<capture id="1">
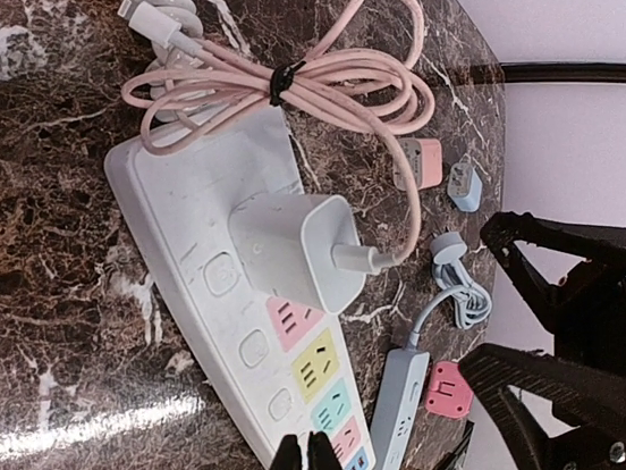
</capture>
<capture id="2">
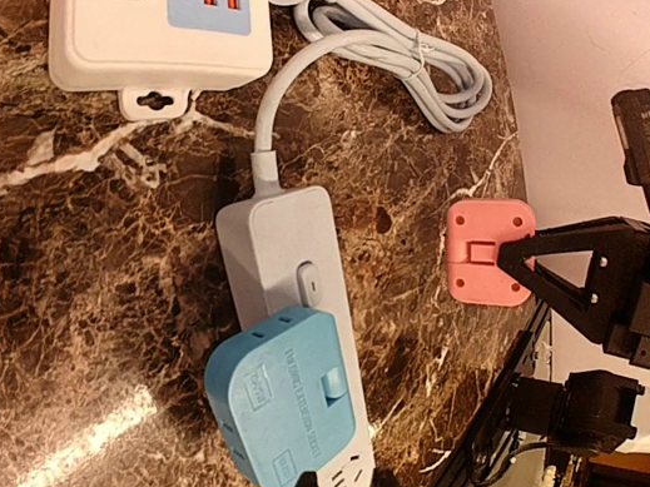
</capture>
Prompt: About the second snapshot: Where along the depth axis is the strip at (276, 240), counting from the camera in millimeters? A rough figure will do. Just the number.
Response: 160

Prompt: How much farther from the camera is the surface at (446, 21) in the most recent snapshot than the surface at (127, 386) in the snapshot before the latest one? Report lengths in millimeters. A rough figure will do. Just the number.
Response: 164

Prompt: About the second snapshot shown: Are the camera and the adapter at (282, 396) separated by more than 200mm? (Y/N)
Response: N.

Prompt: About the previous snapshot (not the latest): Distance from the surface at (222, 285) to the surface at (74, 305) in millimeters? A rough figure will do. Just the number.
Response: 63

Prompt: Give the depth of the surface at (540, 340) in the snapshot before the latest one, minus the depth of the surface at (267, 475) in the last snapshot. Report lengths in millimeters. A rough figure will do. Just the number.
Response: 499

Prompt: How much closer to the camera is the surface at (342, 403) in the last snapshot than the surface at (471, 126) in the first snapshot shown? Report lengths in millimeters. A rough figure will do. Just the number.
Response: 300

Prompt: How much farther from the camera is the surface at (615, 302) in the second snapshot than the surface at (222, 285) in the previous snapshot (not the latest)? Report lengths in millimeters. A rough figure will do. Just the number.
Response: 37

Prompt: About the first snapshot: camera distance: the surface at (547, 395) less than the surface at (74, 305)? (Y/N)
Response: Y.

